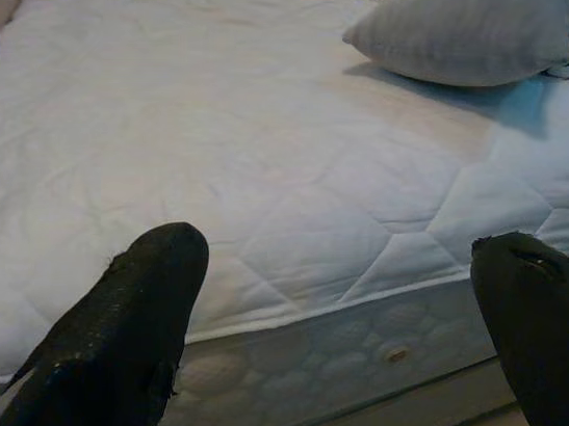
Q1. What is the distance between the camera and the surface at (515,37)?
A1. 42.5 cm

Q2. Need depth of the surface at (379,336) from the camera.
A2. 46.4 cm

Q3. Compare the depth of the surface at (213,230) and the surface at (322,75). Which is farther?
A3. the surface at (322,75)

